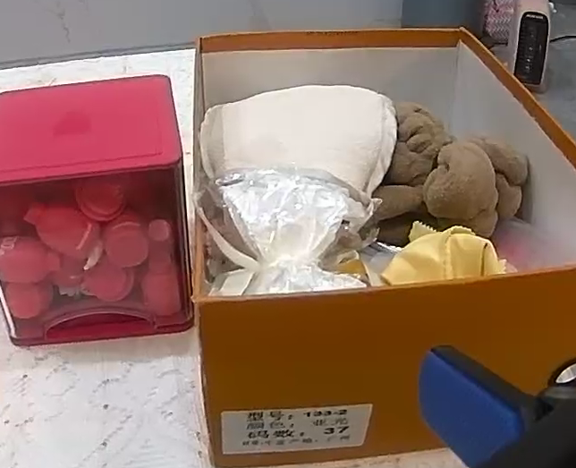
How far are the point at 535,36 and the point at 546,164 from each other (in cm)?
127.0

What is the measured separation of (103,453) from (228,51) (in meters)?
0.287

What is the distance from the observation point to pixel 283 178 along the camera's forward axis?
0.328 meters

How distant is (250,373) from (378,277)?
0.103 meters

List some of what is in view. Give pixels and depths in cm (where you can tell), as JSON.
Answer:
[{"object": "orange cardboard box", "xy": [396, 348], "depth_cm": 27.1}, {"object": "yellow cloth", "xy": [441, 259], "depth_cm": 32.0}, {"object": "clear plastic bag", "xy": [280, 223]}, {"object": "brown plush toy", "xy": [450, 178], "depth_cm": 36.2}, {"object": "red cube container", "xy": [84, 205], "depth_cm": 33.2}]

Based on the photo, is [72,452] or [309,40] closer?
[72,452]

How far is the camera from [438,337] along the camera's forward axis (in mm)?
271

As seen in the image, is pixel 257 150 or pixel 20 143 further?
pixel 257 150

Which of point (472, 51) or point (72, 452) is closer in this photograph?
point (72, 452)

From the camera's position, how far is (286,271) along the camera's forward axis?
0.974 feet

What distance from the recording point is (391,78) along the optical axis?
0.495m

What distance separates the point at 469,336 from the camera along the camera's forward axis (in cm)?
27.4

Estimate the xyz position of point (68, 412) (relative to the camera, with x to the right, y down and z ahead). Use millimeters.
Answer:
(-113, 95, 331)

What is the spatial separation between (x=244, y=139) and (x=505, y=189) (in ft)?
0.513

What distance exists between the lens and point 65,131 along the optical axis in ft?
1.119

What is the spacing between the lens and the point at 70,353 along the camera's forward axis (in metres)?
0.364

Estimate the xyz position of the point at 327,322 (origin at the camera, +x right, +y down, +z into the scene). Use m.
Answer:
(0.015, 0.034, 0.256)

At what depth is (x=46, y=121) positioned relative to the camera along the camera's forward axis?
34.9 centimetres
